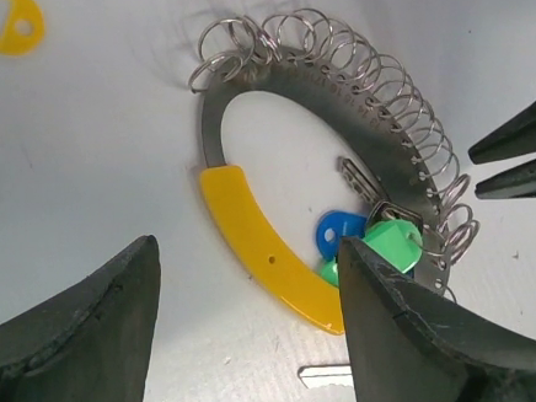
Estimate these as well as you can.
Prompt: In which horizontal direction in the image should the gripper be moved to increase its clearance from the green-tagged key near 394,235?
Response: left

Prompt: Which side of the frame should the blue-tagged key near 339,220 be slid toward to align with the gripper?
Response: left

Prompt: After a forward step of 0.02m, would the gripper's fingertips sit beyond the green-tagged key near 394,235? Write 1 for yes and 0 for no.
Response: 0

